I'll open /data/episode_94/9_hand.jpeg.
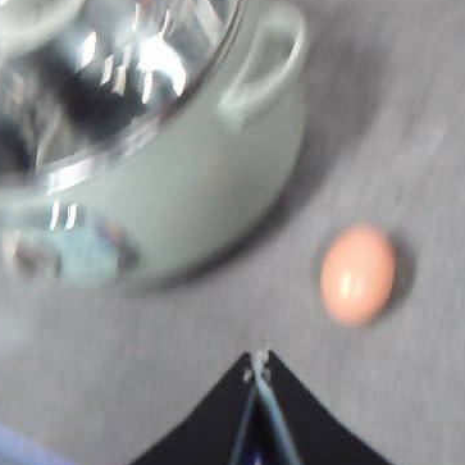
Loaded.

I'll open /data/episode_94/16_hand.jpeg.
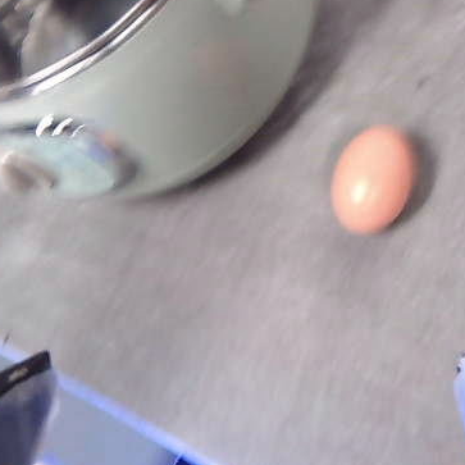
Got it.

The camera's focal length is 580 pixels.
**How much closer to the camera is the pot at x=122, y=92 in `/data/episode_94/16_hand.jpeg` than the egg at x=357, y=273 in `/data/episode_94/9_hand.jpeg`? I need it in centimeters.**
4.4 centimeters

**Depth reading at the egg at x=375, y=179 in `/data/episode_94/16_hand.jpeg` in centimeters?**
roughly 30.6 centimeters

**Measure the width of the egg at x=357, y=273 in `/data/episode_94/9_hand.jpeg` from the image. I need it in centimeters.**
roughly 4.5 centimeters

